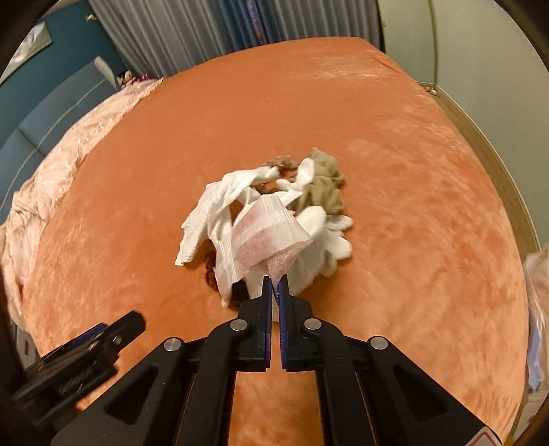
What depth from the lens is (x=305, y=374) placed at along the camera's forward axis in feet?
0.507

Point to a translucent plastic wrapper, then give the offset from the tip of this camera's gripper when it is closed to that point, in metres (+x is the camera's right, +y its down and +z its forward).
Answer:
(270, 236), offset (-0.004, -0.033, -0.005)

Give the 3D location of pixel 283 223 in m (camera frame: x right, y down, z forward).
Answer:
(0.004, -0.004, 0.127)

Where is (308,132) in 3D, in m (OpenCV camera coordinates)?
(0.054, -0.162, 0.320)

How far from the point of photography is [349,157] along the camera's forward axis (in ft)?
0.889

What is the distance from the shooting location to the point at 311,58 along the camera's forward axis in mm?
568

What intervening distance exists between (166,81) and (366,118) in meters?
1.438

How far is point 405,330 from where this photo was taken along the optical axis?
151mm

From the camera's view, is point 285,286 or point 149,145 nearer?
point 285,286

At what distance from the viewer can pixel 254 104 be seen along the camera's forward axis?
424 mm

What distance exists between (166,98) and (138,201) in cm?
71.0

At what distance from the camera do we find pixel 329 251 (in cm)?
19.7

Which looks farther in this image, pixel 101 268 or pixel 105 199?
pixel 105 199

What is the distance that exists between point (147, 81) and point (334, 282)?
1821mm

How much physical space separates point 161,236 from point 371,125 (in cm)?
37.6

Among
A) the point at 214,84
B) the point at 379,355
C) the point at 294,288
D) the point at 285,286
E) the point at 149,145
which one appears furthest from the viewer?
the point at 214,84

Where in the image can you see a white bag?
(539,274)

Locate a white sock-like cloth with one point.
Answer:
(318, 240)

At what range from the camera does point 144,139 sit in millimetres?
517

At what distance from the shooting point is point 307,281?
162 mm

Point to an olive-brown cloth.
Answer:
(322, 185)
